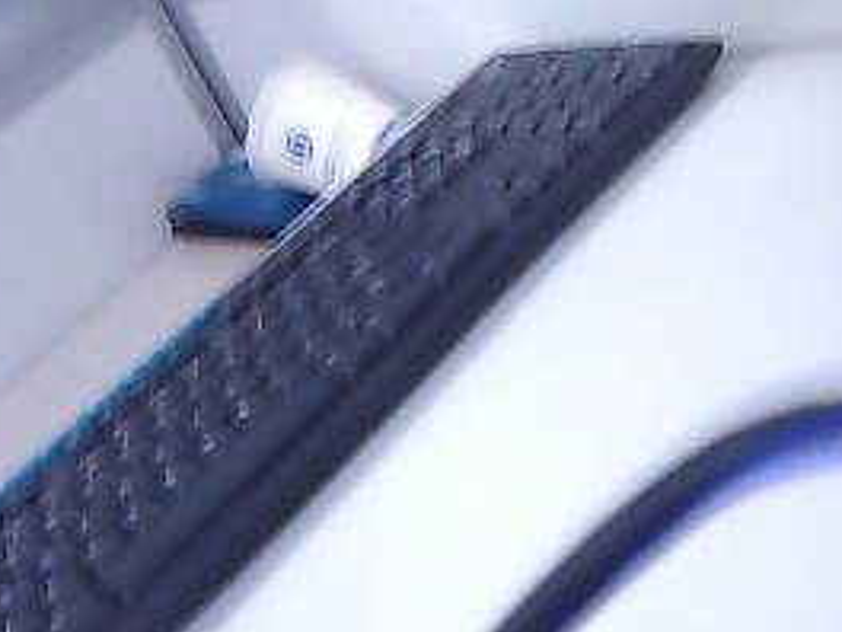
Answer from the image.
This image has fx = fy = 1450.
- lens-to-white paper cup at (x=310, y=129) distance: 80.0 cm.
